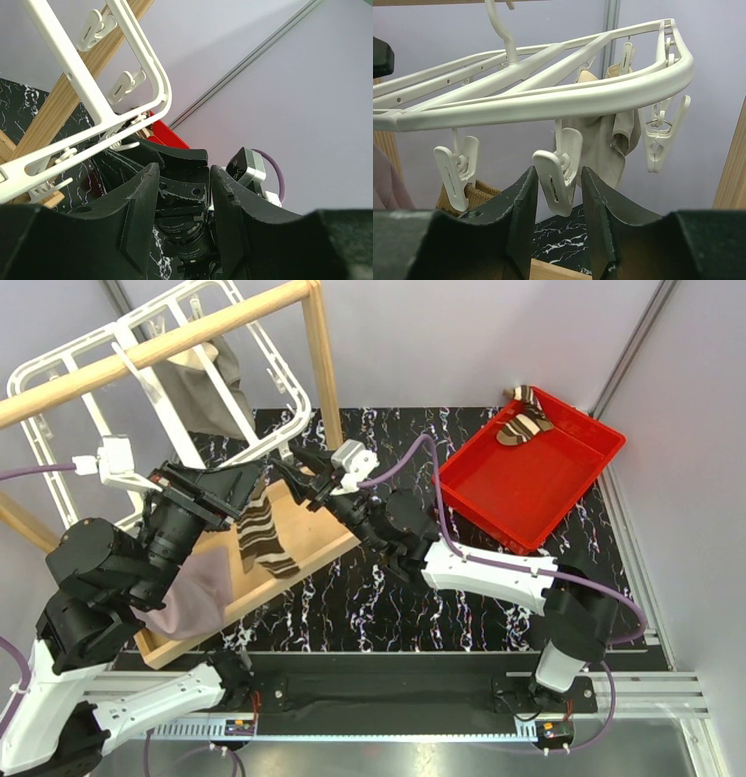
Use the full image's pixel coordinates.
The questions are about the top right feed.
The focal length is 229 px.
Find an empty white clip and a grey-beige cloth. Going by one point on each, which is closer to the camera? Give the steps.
Empty white clip: at (558, 169), depth ≈ 12.1 cm
Grey-beige cloth: at (603, 146), depth ≈ 38.9 cm
Compare the depths: 12.1 < 38.9
Closer to the camera: empty white clip
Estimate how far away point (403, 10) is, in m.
0.417
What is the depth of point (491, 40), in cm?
52.3
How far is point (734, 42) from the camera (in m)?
0.480
